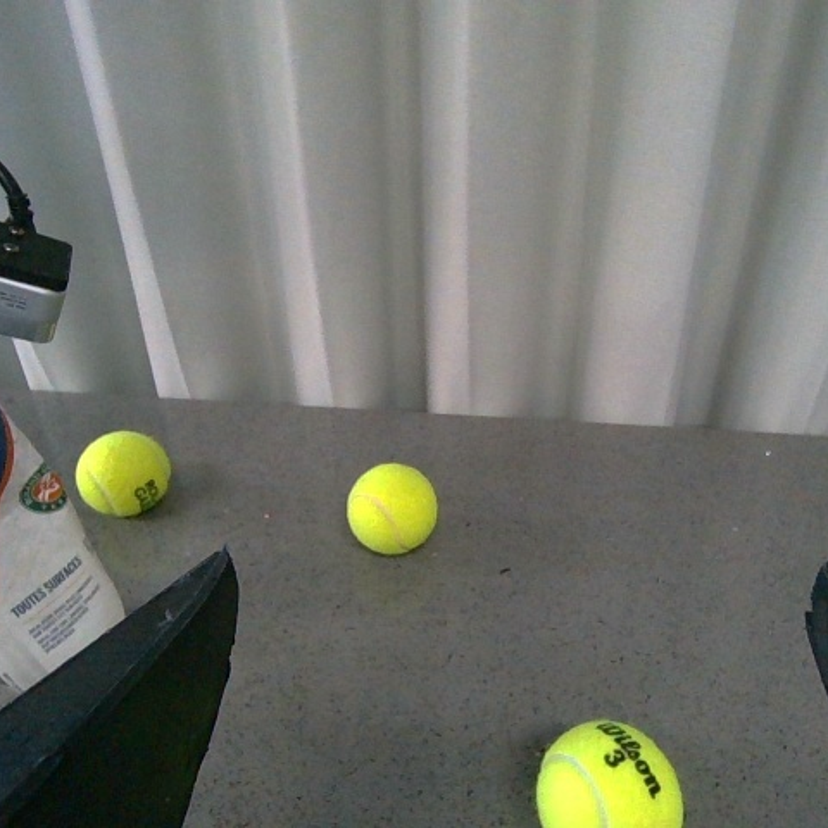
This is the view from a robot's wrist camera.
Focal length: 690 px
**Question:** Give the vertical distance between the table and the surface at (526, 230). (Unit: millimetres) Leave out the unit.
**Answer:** 194

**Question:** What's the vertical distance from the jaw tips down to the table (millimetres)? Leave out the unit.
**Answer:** 278

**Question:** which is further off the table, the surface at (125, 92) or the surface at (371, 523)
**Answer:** surface at (125, 92)

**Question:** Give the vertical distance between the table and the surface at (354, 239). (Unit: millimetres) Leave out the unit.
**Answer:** 182

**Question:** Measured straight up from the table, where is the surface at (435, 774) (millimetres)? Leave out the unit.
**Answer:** 0

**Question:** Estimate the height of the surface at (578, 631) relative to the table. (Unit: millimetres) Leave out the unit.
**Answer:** 0

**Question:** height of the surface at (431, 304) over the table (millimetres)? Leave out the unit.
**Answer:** 121

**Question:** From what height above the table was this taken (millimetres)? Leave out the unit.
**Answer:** 347

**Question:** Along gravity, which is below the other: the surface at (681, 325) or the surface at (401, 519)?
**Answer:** surface at (401, 519)

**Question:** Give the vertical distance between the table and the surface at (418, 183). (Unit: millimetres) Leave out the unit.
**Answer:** 232

